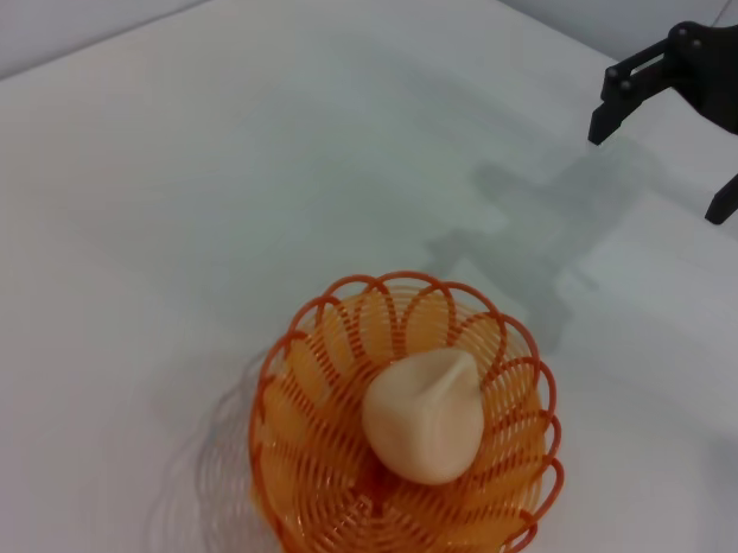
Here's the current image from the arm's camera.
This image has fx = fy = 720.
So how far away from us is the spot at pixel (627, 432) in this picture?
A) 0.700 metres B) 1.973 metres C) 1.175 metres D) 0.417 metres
D)
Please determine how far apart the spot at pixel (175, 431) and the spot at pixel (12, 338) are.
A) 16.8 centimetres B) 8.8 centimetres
B)
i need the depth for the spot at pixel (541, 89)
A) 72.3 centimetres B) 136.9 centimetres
A)
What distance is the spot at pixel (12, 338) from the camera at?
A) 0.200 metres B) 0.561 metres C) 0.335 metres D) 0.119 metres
C)
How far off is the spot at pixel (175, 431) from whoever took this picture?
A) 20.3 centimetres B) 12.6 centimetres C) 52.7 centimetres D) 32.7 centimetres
D)
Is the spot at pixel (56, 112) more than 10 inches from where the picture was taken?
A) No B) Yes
B)
